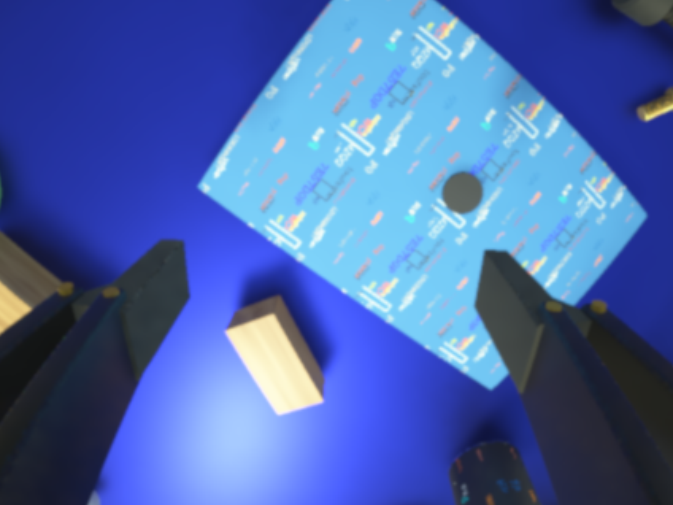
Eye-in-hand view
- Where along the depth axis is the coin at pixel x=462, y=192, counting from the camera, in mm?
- 195 millimeters from the camera.
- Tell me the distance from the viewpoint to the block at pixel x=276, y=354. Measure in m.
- 0.219 meters or so.
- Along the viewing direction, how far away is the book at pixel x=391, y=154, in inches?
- Close to 7.5 inches.
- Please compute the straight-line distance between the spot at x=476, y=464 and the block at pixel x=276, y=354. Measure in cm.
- It comes to 15.1 centimeters.
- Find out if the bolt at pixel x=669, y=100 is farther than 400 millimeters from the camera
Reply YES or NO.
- NO
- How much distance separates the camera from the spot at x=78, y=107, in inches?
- The spot at x=78, y=107 sits about 7.7 inches away.
